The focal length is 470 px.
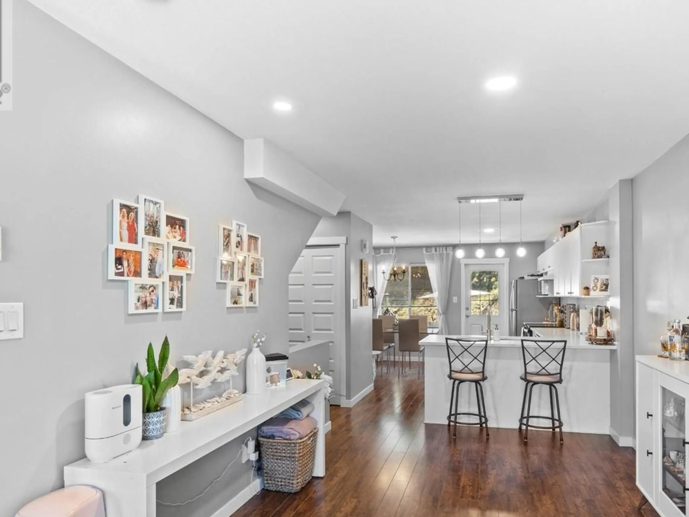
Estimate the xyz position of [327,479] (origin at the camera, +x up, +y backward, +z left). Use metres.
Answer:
(-1.67, -3.47, 0.12)

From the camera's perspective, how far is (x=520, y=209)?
595 cm

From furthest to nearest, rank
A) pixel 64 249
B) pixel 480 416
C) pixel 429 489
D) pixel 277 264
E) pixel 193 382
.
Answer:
pixel 480 416 > pixel 277 264 > pixel 429 489 > pixel 193 382 > pixel 64 249

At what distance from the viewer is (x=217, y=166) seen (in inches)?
119

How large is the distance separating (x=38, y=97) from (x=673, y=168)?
3773 millimetres

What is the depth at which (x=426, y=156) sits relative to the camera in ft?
12.1

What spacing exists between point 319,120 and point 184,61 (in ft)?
2.91

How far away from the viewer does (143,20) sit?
77.1 inches

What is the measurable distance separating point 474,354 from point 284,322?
7.34ft

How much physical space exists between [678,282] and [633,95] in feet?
4.83

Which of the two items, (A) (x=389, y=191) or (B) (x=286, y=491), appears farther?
(A) (x=389, y=191)

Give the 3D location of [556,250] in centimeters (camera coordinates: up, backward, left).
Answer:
(9, -623, -287)

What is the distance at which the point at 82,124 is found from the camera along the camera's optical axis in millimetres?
2055

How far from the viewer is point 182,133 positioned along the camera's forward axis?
2.71 metres

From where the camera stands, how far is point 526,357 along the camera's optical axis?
15.6 feet

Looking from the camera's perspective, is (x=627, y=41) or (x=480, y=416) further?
(x=480, y=416)

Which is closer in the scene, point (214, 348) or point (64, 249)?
point (64, 249)

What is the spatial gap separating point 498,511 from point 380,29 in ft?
9.11

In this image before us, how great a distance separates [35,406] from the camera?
1773 mm

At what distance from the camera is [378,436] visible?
453 centimetres

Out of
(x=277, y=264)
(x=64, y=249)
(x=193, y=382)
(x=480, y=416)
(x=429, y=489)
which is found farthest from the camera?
(x=480, y=416)

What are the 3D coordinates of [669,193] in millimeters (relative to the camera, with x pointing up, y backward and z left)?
(476, -3384, -2403)

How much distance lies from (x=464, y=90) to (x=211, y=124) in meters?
1.49
